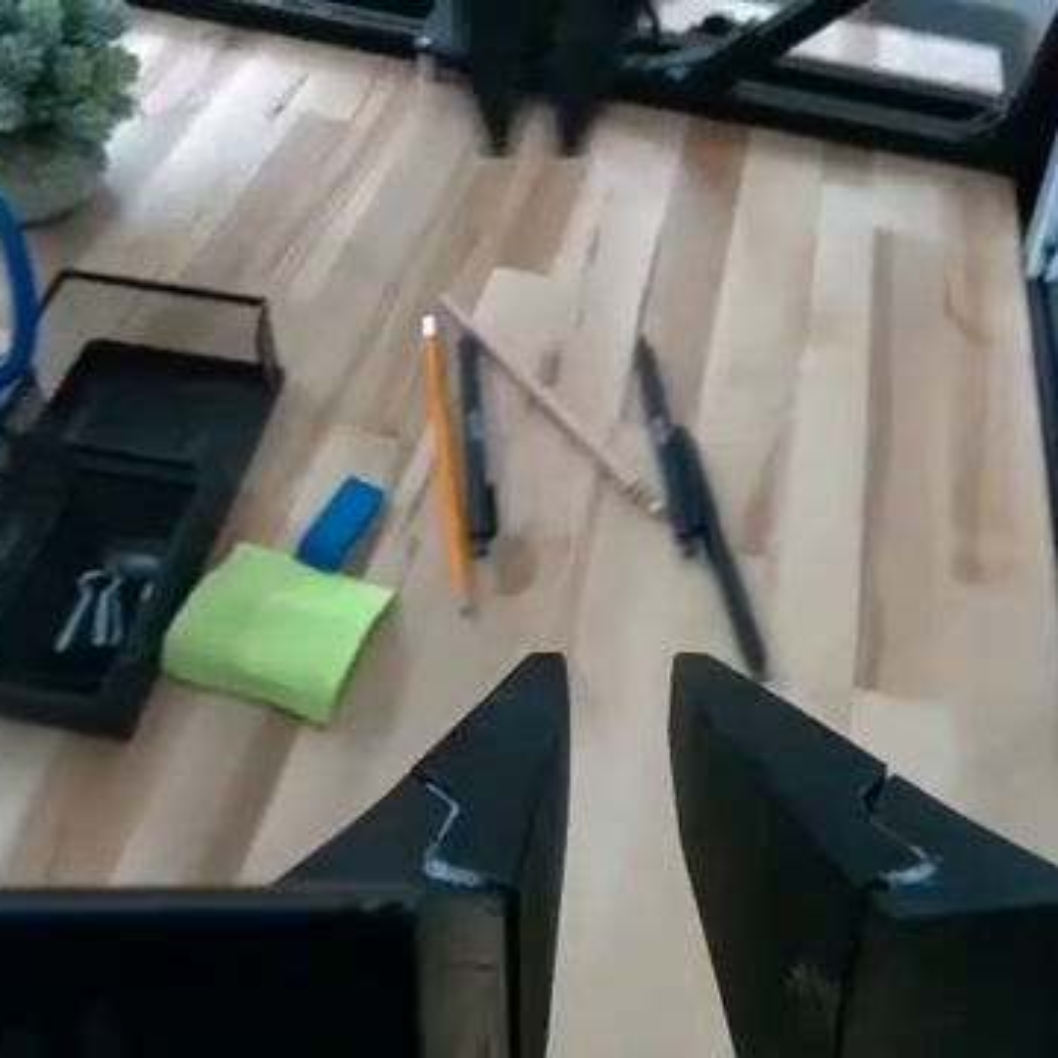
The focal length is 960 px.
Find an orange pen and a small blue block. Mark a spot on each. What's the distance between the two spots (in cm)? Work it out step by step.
Orange pen: at (448, 483), depth ≈ 45.9 cm
Small blue block: at (339, 530), depth ≈ 43.3 cm
Difference in the image plane ≈ 5.2 cm
Depth difference = 45.9 − 43.3 = 2.6 cm
Straight-line distance = √(difference in the image plane² + depth difference²) = √(5.2² + 2.6²) = 5.8 cm
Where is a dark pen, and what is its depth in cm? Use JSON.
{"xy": [683, 518], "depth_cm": 45.3}
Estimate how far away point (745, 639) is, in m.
0.418
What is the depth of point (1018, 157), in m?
0.635
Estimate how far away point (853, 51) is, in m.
0.730
